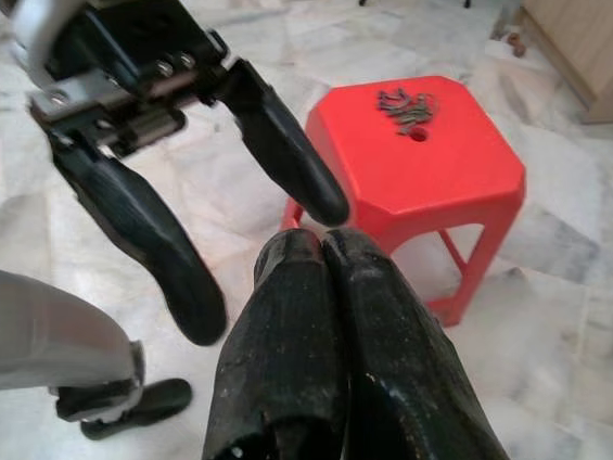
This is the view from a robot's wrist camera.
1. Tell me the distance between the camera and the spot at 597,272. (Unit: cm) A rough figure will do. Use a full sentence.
In this image, the depth of the spot at 597,272 is roughly 102 cm.
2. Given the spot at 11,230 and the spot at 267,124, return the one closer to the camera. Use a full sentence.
Measured from the camera, the closer of the spot at 11,230 and the spot at 267,124 is the spot at 267,124.
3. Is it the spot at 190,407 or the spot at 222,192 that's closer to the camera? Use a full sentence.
Between the spot at 190,407 and the spot at 222,192, the one closer to the camera is the spot at 190,407.
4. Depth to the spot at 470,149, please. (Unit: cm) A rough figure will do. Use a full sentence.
The z-distance from the camera to the spot at 470,149 is 63 cm.
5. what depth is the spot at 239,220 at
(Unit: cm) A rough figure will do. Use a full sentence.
In camera coordinates, the spot at 239,220 has a depth of 105 cm.
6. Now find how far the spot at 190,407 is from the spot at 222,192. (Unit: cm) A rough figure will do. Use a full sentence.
The vector from the spot at 222,192 to the spot at 190,407 has a length of 51 cm.
